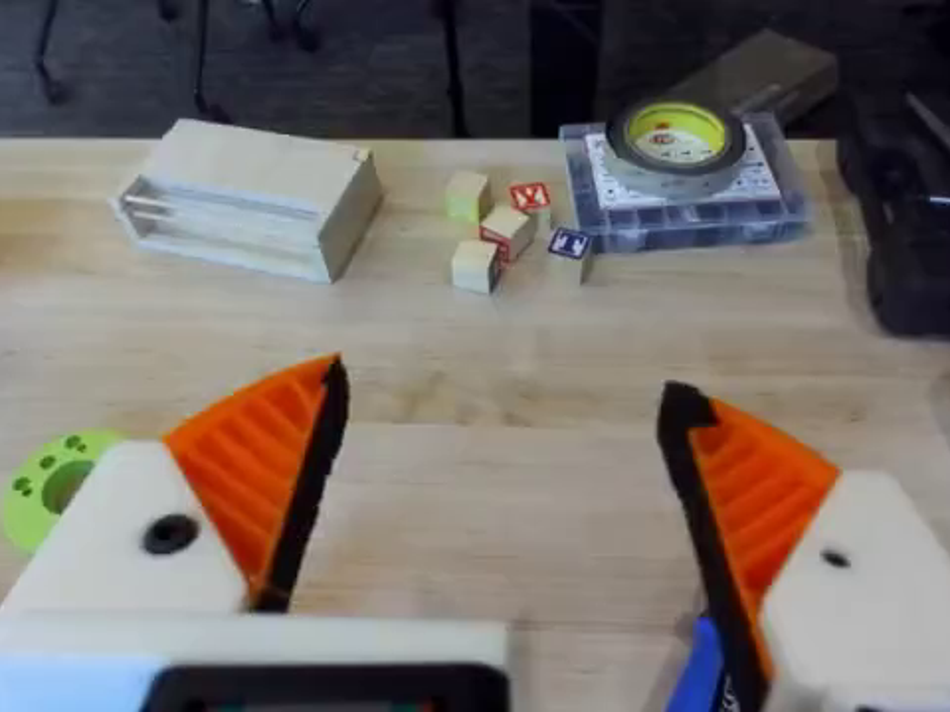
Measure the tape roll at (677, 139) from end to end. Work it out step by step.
Real size ~ 10.8 cm
Edge pixels: (606, 134), (741, 158)
Size in the image = sqrt((741 - 606)**2 + (158 - 134)**2) = 137 px
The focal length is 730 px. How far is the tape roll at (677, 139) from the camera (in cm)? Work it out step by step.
Distance = focal length * real size / size in the image = 730 * 10.8 / 137 = 57.5 cm
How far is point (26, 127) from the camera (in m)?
2.245
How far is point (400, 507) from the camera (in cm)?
47.2
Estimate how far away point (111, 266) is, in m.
0.610
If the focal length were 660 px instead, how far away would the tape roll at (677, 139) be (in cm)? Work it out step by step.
Distance = focal length * real size / size in the image = 660 * 10.8 / 137 = 52.0 cm
